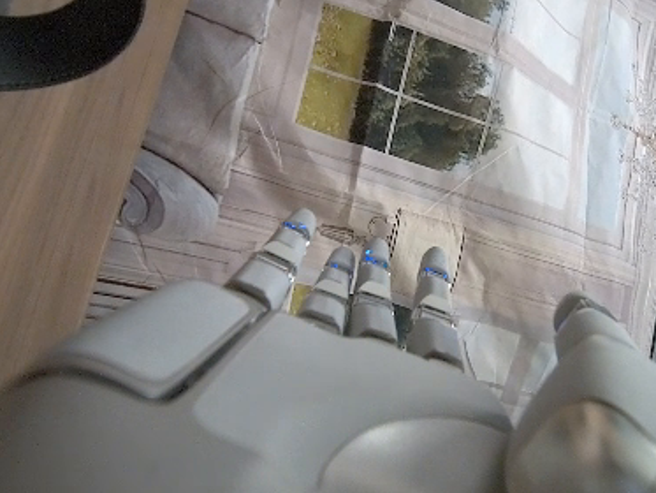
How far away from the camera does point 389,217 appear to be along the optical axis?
0.534 metres

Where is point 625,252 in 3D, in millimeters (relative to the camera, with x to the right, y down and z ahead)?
(503, 9, 582)

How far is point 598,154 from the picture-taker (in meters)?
0.574

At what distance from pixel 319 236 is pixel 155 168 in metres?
0.207

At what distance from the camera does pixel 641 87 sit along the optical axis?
0.616 metres

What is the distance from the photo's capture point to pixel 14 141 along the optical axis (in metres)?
0.281

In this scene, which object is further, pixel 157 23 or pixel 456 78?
pixel 456 78

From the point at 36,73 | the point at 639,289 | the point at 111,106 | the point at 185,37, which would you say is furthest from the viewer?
the point at 639,289

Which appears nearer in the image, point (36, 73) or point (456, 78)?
point (36, 73)

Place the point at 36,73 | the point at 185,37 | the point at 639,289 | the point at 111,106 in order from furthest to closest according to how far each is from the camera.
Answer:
the point at 639,289 → the point at 185,37 → the point at 111,106 → the point at 36,73

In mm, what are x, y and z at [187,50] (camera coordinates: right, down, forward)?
(-162, -218, 515)

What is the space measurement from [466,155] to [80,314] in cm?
49.3

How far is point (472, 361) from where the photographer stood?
582 millimetres

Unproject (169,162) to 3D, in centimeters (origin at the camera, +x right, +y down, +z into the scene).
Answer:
(-18.3, -9.3, 51.6)

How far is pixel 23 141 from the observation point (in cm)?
29.1

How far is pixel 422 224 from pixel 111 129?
36.6cm

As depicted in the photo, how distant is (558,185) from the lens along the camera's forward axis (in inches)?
21.42

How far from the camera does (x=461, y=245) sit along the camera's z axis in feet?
1.814

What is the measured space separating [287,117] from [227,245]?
0.556 ft

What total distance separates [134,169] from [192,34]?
0.546 ft

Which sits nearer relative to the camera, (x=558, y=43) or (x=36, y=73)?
(x=36, y=73)

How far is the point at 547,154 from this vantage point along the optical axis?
0.539 meters

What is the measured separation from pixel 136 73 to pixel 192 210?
0.152m
